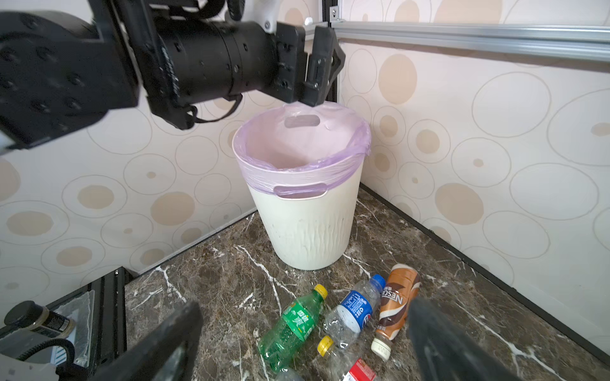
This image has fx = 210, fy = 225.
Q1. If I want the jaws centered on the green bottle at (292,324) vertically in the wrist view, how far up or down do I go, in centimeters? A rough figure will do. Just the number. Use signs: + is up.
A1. -30

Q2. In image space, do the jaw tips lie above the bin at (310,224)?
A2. No

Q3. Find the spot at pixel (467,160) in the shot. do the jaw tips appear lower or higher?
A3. Lower

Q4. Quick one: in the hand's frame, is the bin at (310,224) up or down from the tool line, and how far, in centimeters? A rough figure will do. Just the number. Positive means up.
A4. -15

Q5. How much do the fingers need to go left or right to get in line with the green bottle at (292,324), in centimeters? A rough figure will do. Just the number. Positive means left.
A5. 2

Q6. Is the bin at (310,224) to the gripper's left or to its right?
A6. right

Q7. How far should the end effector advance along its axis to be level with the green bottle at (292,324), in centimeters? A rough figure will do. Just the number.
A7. 18

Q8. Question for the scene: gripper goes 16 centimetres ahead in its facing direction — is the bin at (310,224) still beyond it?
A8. Yes

